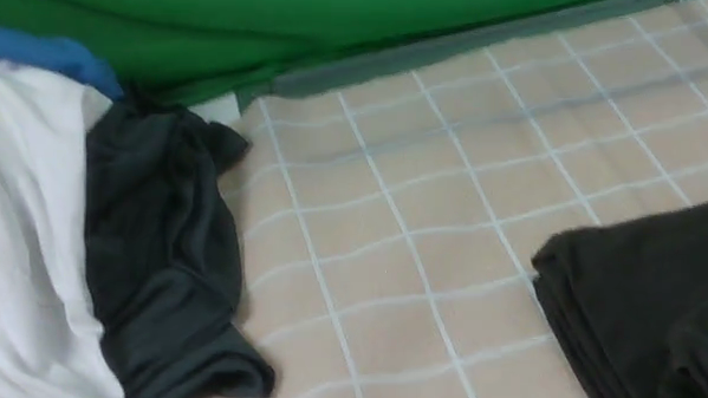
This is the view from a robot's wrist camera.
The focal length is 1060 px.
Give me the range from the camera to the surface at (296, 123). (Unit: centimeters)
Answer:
60.9 centimeters.
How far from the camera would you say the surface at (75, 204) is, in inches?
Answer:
19.6 inches.
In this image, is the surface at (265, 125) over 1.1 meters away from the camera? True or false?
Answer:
False.
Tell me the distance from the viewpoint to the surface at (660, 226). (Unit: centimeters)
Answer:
49.3 centimeters.
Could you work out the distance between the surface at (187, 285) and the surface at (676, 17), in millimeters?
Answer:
338 millimeters.
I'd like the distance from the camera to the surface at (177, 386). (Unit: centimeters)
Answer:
47.2 centimeters.
